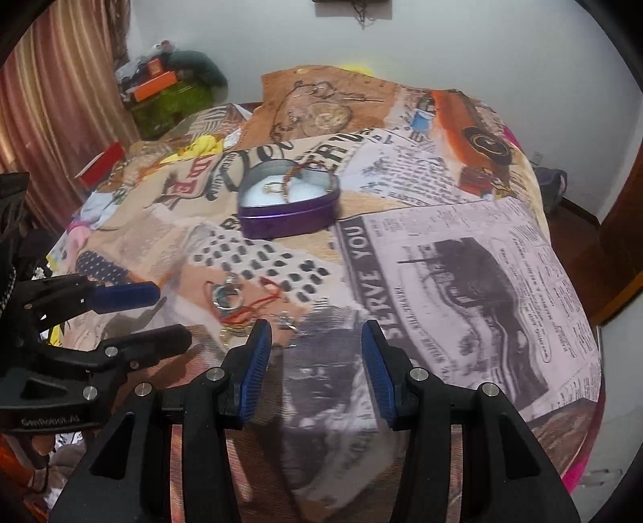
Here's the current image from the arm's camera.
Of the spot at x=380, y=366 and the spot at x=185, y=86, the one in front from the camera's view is the spot at x=380, y=366.
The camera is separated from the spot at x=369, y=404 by 106 millimeters.
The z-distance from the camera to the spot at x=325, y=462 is 82 millimeters.
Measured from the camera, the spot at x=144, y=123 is 1208 millimeters away.
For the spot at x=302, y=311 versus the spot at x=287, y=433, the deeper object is the spot at x=302, y=311.
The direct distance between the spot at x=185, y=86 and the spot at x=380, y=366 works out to 1793 millimeters.
